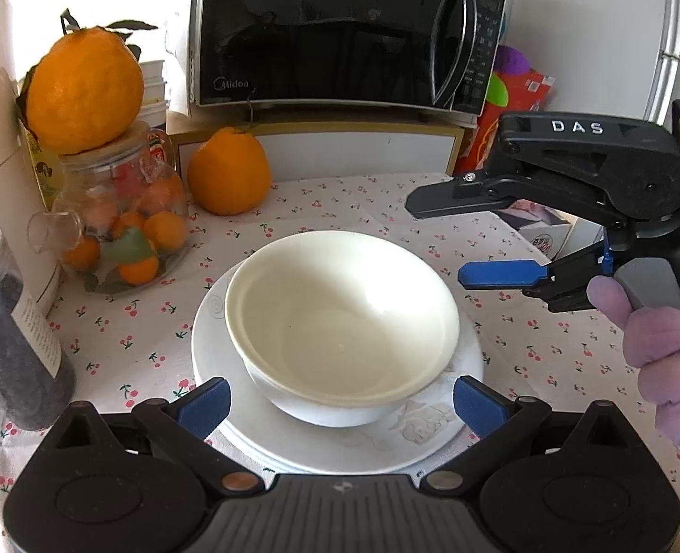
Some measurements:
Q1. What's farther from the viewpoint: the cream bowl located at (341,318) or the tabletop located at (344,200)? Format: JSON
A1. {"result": "tabletop"}

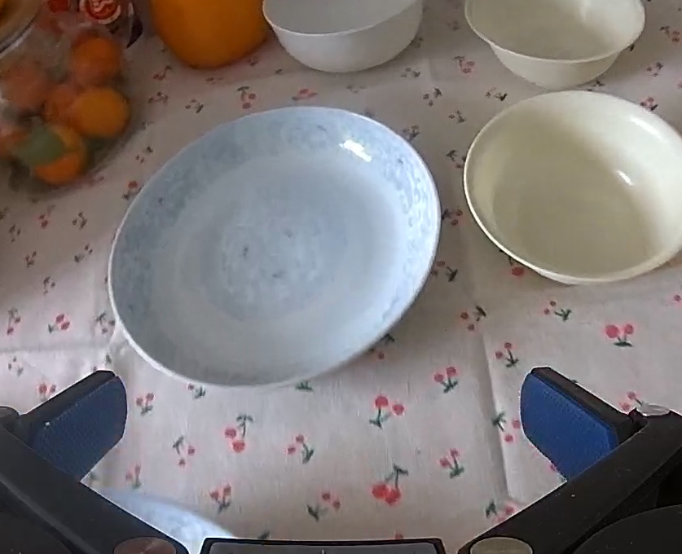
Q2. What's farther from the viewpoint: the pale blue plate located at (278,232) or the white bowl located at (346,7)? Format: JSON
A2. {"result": "white bowl"}

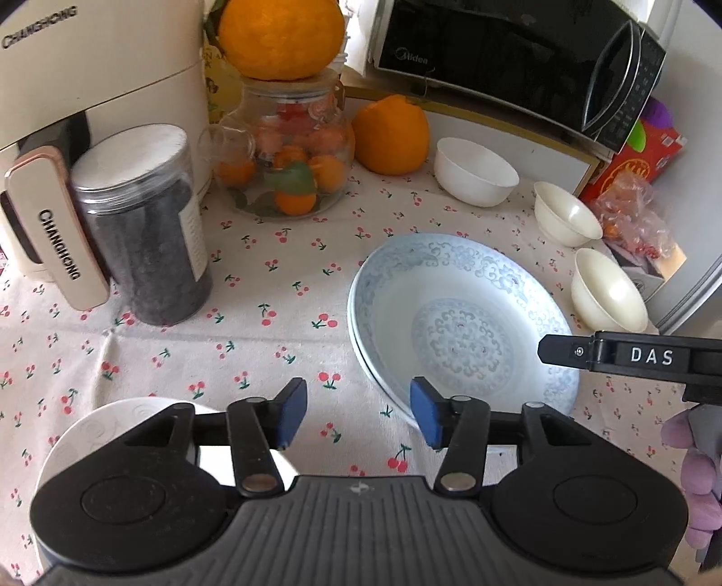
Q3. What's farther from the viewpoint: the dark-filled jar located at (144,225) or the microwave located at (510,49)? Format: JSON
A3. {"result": "microwave"}

